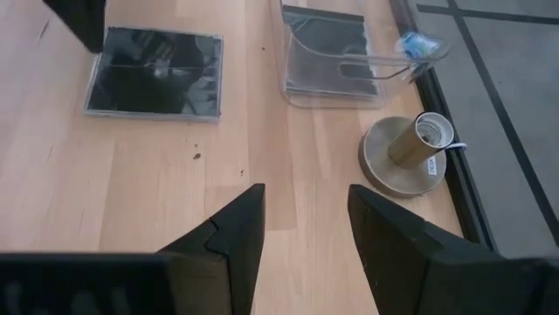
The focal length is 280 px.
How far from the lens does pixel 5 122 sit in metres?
0.282

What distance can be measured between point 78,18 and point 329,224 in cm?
32.4

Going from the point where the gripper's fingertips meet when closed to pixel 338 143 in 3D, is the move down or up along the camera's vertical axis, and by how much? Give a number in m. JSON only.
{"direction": "up", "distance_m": 0.033}

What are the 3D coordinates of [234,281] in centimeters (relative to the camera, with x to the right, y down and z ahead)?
(-1.1, 3.0, 6.8)

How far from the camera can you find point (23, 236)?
246mm

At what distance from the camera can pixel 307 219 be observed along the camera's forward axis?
0.299m

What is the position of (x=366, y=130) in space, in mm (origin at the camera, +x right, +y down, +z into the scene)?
(111, -31, 358)

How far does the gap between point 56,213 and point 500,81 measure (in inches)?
90.02

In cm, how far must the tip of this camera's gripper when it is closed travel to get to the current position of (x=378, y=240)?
3.4

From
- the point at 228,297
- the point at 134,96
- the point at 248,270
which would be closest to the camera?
the point at 228,297

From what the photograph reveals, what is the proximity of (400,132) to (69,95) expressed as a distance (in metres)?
0.380

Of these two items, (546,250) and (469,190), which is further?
(546,250)

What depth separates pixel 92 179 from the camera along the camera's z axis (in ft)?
0.903

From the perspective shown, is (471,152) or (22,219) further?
(471,152)

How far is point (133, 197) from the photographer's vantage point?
27.6 cm

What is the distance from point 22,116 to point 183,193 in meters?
0.186

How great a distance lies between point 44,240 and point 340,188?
29.0cm

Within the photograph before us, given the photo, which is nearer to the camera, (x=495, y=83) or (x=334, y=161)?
(x=334, y=161)

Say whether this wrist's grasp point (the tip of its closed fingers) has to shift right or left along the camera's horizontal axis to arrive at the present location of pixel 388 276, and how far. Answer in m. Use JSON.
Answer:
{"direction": "right", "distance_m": 0.019}

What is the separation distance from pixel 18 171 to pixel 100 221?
0.094 m

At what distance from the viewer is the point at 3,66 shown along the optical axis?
0.305 m

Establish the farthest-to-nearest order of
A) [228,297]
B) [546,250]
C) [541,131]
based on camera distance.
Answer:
[541,131]
[546,250]
[228,297]

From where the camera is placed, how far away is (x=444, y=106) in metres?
0.374

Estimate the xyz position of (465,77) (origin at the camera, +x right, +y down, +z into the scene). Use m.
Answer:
(1.160, -0.484, 1.737)

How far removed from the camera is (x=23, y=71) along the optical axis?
307 millimetres

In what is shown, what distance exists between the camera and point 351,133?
13.85 inches

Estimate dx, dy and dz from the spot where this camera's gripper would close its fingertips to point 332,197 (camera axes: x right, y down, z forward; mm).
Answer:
(49, 28, 205)
